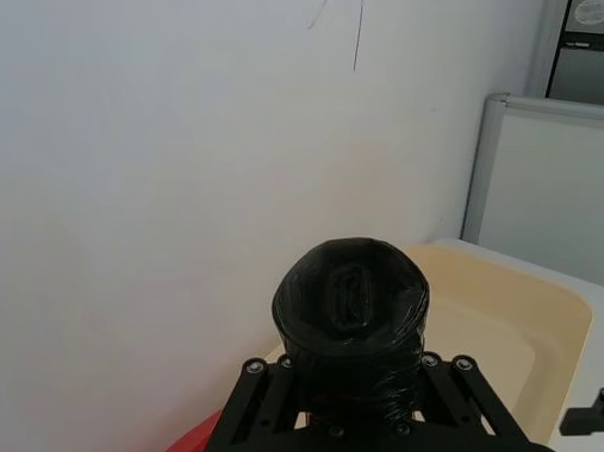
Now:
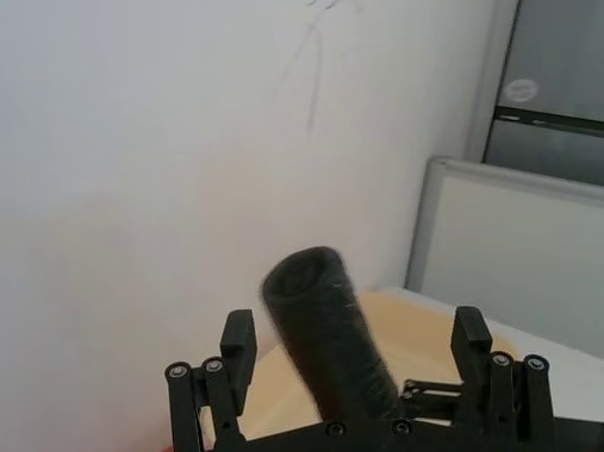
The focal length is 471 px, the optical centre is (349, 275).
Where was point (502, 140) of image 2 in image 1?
[569, 71]
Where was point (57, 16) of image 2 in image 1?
out of view
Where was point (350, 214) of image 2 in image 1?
[402, 160]
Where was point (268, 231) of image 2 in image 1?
[315, 181]
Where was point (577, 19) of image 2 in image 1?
out of view
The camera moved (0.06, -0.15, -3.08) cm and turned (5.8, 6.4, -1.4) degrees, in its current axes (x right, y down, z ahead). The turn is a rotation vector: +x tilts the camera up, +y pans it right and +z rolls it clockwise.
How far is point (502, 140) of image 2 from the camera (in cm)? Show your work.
Same point in image 1: (569, 71)
Lens distortion: small
Corrected for the turn = (569, 71) rotated by (-5.8, -6.4, 1.4) degrees = (505, 137)
Parallax in x = 505 - 502 = 3 px, too small to triangulate
Depth ≈ 116.8 cm
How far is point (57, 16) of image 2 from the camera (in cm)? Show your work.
Same point in image 1: out of view, so can't triangulate
Depth ≈ 26.8 cm
